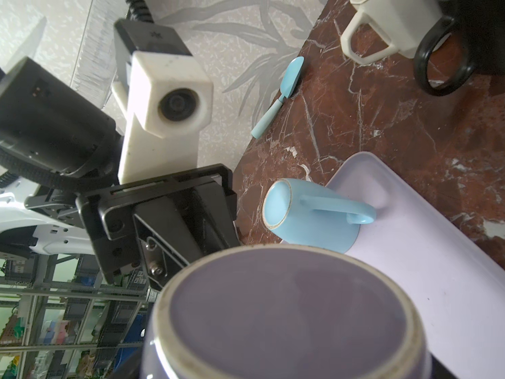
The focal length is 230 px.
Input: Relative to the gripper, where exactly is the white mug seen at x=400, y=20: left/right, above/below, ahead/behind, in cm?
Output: right: 13.1 centimetres, up: 14.1 centimetres, forward: 23.1 centimetres
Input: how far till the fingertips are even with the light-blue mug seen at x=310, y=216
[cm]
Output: 15.7 centimetres
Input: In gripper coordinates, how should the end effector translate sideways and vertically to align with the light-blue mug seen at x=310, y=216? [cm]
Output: right: 3.8 centimetres, down: 3.6 centimetres
